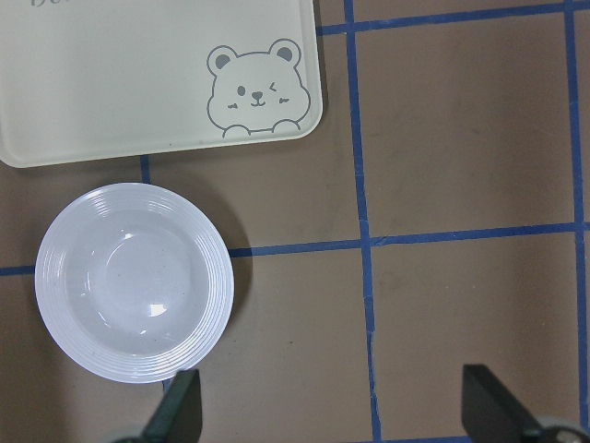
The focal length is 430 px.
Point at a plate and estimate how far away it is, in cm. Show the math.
Location: (134, 281)
Edge pixels: (44, 324), (222, 241)
Size in the image = sqrt((222 - 44)^2 + (324 - 241)^2) = 196 px
Actual size ≈ 22.3 cm
Distance = focal length * actual size / size in the image = 430 * 22.3 / 196 = 48.9 cm
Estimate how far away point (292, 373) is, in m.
0.502
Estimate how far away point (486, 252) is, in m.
0.481
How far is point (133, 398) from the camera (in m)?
0.515
